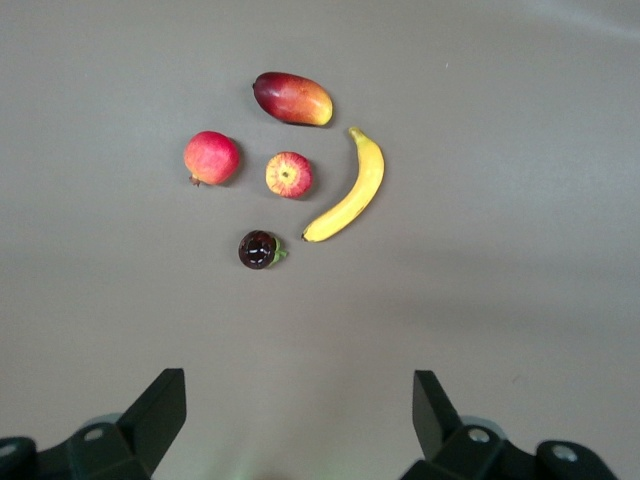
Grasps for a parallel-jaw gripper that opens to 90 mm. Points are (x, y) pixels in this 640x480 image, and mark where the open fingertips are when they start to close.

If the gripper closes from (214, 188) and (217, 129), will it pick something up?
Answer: Yes

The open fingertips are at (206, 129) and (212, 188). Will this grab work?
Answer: Yes

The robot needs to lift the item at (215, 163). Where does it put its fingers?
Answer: [[208, 187], [220, 129]]

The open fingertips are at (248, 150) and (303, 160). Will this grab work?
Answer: No

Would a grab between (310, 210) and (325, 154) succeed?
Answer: No

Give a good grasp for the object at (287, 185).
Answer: [[284, 203], [298, 147]]

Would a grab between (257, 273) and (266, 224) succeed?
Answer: Yes

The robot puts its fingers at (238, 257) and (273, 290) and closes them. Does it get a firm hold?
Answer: No

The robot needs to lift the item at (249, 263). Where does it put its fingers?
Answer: [[245, 227], [276, 267]]

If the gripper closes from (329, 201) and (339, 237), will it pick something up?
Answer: Yes

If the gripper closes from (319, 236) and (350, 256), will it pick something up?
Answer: No

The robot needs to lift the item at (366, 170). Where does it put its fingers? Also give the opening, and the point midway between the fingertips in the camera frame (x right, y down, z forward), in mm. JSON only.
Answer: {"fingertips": [[340, 189], [374, 205]], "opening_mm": 60, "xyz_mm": [55, -74, 616]}

